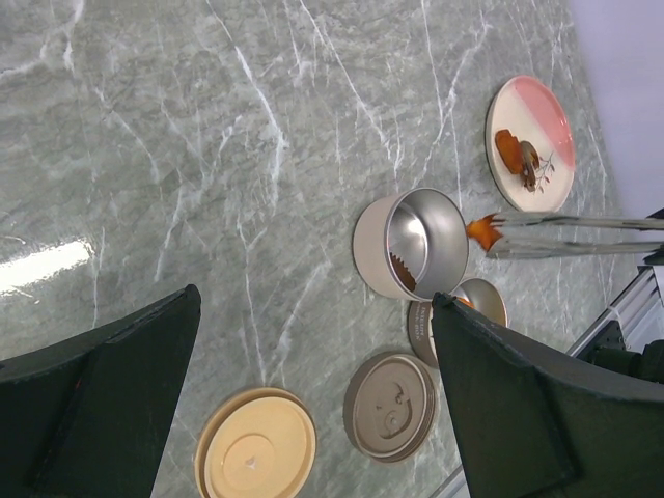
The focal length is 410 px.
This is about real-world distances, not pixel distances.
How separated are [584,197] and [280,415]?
0.627 meters

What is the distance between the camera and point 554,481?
0.070 meters

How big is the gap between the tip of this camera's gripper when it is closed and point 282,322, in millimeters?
250

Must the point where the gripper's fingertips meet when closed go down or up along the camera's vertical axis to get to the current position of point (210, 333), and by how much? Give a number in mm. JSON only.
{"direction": "down", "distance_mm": 54}

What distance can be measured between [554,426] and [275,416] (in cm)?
34.1

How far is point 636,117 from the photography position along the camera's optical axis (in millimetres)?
726

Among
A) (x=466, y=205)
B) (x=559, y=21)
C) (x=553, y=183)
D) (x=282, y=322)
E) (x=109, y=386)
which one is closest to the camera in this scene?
(x=109, y=386)

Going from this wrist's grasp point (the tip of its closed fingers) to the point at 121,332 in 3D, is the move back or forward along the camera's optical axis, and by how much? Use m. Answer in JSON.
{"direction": "back", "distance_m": 0.049}

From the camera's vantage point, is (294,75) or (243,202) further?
(294,75)

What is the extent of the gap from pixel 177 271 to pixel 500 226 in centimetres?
27.6

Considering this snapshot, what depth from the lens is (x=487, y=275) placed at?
548 millimetres

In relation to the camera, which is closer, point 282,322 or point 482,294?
point 282,322

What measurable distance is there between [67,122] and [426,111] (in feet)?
1.260

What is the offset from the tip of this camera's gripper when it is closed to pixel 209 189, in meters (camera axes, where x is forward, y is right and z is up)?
(0.211, -0.102, 0.073)

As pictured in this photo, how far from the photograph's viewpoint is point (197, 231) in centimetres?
35.4

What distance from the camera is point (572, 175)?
2.122 ft

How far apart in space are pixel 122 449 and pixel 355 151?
0.389m

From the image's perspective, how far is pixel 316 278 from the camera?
0.412 m

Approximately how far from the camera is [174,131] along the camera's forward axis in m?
0.347

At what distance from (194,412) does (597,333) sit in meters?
0.660

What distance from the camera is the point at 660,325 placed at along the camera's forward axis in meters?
0.818

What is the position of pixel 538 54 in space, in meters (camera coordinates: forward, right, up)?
(0.641, 0.332, 0.315)

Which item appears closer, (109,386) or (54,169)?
(109,386)

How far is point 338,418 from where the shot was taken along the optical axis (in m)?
0.418

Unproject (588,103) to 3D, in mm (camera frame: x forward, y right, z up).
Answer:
(713, 459, 264)

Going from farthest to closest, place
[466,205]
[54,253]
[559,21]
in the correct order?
[559,21] > [466,205] > [54,253]

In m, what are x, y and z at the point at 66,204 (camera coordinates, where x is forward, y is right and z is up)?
(0.304, -0.199, 0.035)
